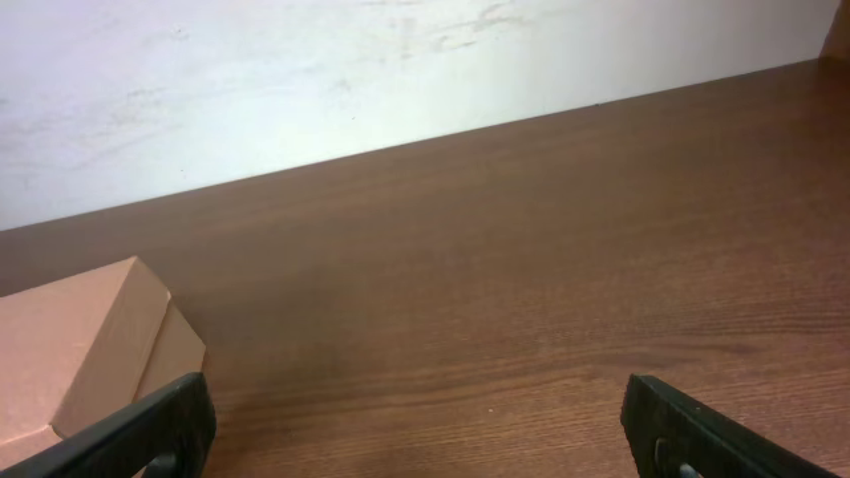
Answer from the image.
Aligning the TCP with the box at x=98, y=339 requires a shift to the left.
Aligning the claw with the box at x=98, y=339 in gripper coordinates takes 17.9 centimetres to the left and 7.8 centimetres down.
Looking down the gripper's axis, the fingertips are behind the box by 11.8 centimetres.
